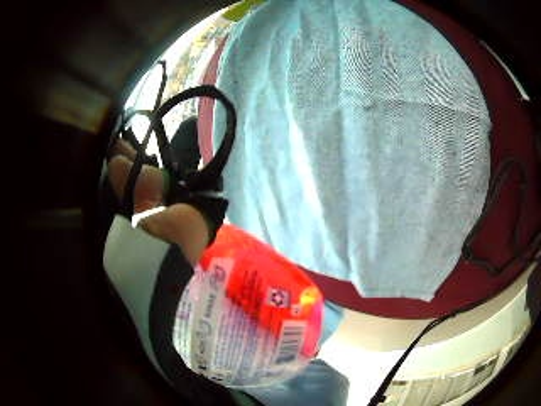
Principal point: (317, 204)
Operator: Is it the case that the spot at pixel (399, 124) is closer to the camera than the spot at pixel (418, 219)? Return a boolean.
Robot: True
Operator: Is it the case that the spot at pixel (349, 93) is closer to the camera than the spot at pixel (347, 300)? Return a boolean.
Robot: True
Operator: Is it the case that the spot at pixel (374, 293) is closer to the camera than the spot at pixel (394, 149)? Return a boolean.
Robot: False
Operator: In the actual world, the spot at pixel (349, 93) is how far from the spot at pixel (347, 300)? No need to be exact.
Robot: 15 inches.
